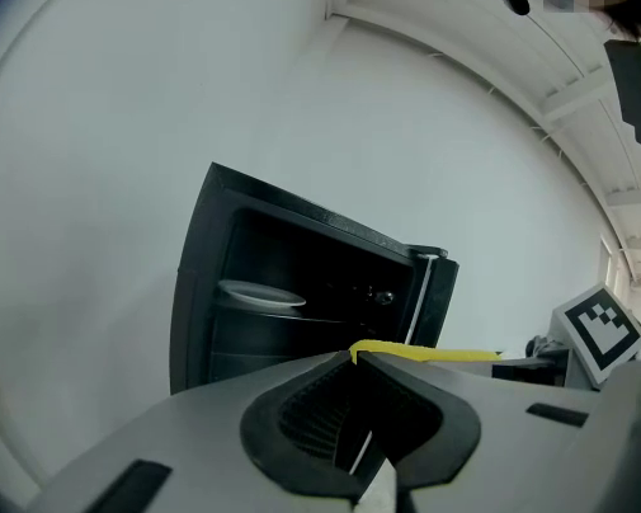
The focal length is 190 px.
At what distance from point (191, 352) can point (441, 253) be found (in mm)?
391

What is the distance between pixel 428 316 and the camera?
11.86 inches

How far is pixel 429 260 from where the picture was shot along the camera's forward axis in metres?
0.317

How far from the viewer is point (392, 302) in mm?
352

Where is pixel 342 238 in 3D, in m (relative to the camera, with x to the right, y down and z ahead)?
(0.028, -0.024, 0.250)

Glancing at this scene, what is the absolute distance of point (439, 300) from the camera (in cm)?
29.7

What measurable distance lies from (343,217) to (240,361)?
1.623 feet

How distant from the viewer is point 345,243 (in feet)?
0.837

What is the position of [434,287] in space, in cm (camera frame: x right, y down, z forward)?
(20.1, 5.6, 29.9)

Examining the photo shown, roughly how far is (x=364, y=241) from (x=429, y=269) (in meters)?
0.153

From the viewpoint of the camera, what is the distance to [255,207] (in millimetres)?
198

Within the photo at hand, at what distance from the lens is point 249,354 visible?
0.507 m

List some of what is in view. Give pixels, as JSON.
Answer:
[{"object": "open black fridge", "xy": [315, 297]}]

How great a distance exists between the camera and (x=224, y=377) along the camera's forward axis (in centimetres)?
47.4

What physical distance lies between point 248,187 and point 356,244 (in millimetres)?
153
